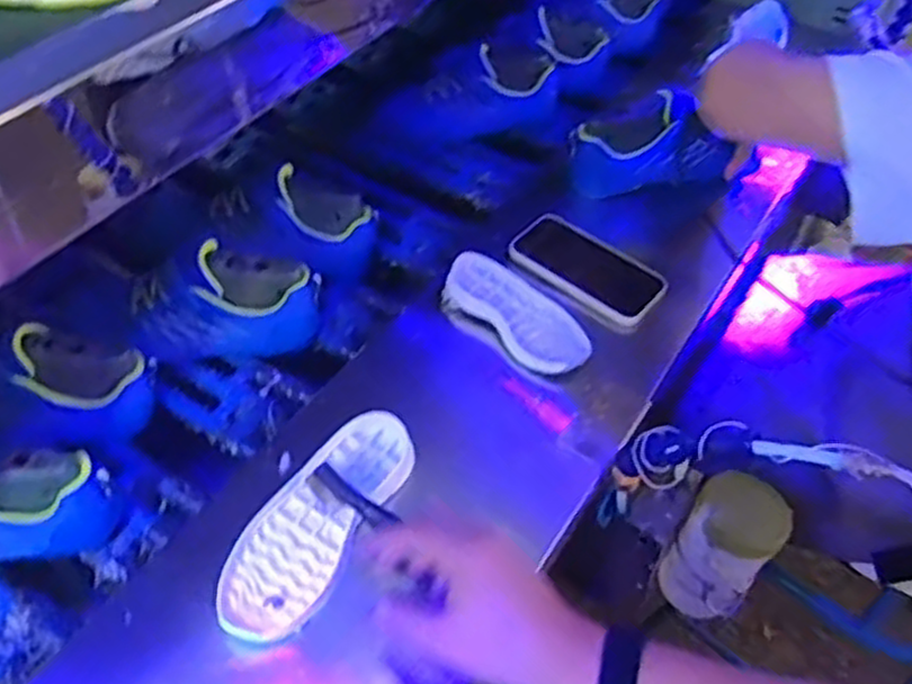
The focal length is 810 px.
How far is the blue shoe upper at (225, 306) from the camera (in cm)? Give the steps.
Edges: (129, 301), (321, 293)
True span ≈ 17.9 cm
Span in pixels = √((321 − 129)² + (301 − 293)²) = 192 px
Depth = focal length × true span / span in pixels = 810 × 17.9 / 192 = 75.5 cm
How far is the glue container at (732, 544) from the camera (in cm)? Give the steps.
Edges: (763, 481), (685, 616)
True span ≈ 13.3 cm
Span in pixels = √((763 − 685)² + (616 − 481)²) = 156 px
Depth = focal length × true span / span in pixels = 810 × 13.3 / 156 = 69.1 cm
